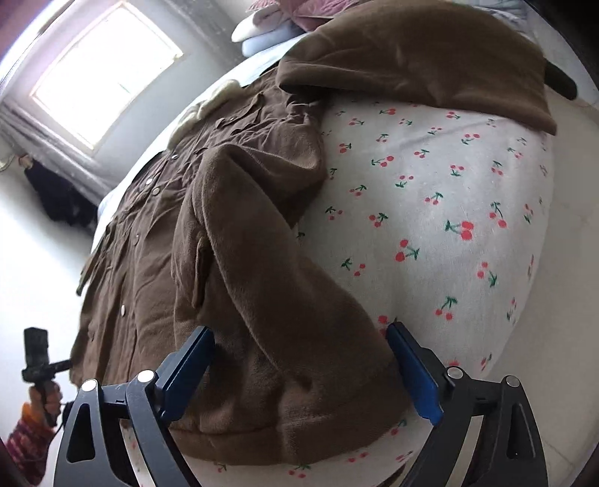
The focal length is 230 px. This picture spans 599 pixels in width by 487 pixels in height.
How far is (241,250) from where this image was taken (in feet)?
0.31

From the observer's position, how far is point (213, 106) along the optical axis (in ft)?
1.34

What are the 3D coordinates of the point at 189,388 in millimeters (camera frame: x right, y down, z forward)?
(-47, 54, 81)

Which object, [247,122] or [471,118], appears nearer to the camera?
[471,118]

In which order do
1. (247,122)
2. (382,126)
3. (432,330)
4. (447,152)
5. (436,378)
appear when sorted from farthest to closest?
(247,122) → (382,126) → (447,152) → (432,330) → (436,378)

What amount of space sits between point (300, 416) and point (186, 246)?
0.11 m

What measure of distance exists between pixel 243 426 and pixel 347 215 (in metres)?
0.13

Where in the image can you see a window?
(100,71)

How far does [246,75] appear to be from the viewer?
61.6cm

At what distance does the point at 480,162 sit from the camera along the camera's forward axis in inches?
4.16

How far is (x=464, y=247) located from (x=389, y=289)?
46mm

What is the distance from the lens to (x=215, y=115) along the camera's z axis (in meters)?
0.40

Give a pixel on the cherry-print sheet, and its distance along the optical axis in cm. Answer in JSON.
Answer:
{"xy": [430, 187], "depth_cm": 12.0}

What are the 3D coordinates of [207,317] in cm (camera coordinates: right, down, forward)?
(-5.3, 3.2, 12.3)

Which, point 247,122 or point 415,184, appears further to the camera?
point 247,122

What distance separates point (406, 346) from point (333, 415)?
0.04m

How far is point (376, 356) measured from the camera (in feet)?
0.28

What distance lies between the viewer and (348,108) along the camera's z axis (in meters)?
0.20

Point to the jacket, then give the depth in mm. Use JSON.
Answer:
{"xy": [149, 244], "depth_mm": 227}

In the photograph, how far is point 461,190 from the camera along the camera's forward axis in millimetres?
108
